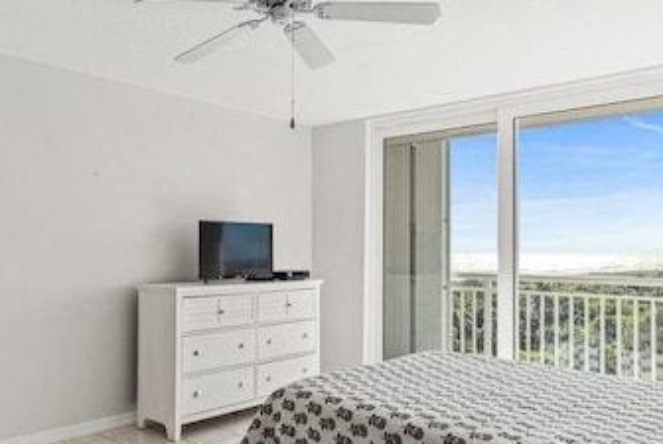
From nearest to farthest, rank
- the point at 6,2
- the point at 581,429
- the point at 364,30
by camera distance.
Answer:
the point at 581,429 < the point at 6,2 < the point at 364,30

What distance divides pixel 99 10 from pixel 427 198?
3066 millimetres

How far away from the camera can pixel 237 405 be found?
394cm

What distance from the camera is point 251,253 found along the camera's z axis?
434 cm

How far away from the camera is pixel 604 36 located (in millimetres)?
3349

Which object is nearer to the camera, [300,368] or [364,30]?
[364,30]

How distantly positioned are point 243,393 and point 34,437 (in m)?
1.40

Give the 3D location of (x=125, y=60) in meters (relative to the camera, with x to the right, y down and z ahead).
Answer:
(-1.24, -0.96, 3.38)

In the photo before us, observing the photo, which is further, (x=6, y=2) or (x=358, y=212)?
(x=358, y=212)

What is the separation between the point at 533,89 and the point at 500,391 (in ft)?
8.13

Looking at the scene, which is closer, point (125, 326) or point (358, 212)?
point (125, 326)

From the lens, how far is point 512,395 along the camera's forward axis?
2450mm

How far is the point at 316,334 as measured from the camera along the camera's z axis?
15.1ft

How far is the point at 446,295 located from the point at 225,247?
1.86m

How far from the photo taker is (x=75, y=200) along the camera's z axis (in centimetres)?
352

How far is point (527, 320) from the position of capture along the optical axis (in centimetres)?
457

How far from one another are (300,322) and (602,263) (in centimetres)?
214

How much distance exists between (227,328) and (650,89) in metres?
3.05

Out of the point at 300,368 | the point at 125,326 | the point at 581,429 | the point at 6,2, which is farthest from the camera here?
the point at 300,368

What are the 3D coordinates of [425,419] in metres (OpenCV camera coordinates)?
(0.31, 0.69, 2.07)

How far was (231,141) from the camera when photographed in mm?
4608

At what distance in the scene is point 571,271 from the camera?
4.44m

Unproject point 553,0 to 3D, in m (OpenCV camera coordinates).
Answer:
(0.96, -0.98, 2.87)
